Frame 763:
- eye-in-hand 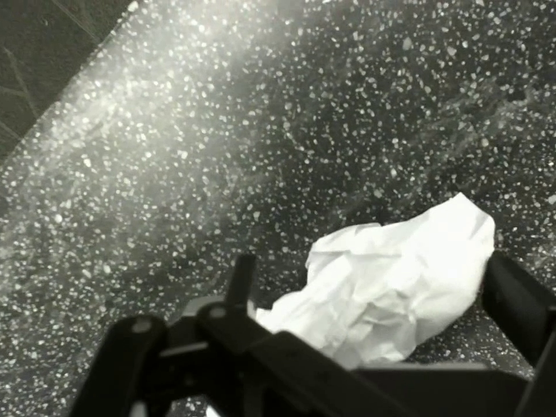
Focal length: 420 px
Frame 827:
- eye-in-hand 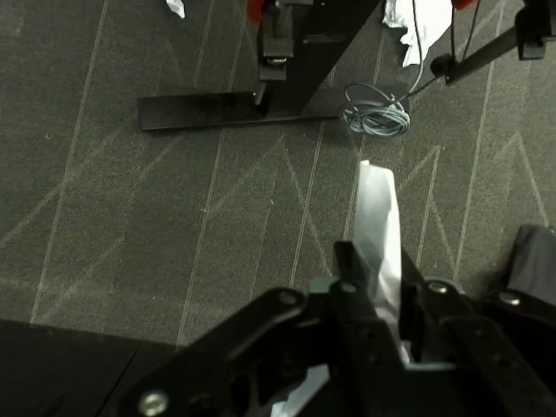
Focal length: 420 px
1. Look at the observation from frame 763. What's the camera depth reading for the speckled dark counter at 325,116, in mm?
185
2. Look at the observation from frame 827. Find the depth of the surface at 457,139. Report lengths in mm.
1080
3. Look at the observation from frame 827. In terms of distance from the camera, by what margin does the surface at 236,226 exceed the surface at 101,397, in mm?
376
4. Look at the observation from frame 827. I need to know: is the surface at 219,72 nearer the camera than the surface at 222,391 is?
No
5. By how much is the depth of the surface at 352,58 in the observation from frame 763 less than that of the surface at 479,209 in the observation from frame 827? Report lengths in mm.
909
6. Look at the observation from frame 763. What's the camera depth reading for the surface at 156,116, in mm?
184
